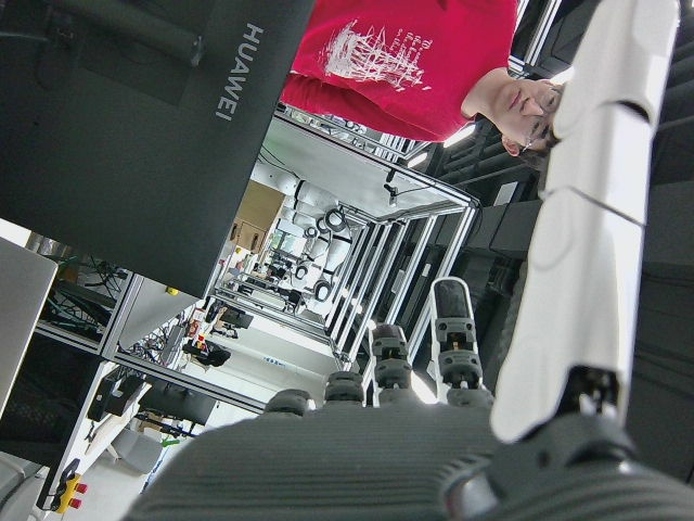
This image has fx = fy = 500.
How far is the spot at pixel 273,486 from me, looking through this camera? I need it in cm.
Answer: 9 cm
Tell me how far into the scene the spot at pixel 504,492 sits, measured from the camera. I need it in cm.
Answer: 8 cm
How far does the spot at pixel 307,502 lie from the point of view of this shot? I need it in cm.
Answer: 9 cm
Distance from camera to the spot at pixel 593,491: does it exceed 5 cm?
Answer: yes
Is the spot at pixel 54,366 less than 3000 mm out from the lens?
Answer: yes
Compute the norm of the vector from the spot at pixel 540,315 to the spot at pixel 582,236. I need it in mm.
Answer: 17 mm
